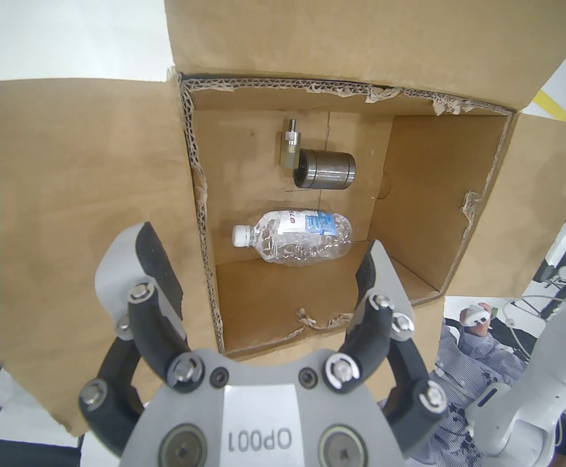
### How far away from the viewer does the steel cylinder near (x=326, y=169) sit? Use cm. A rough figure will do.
27 cm

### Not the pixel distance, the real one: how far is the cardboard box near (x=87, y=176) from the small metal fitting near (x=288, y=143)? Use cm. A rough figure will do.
23 cm

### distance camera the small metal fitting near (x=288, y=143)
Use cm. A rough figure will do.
28 cm

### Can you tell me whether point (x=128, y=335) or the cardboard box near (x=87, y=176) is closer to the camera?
point (x=128, y=335)

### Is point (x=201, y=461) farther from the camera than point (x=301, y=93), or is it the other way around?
point (x=301, y=93)

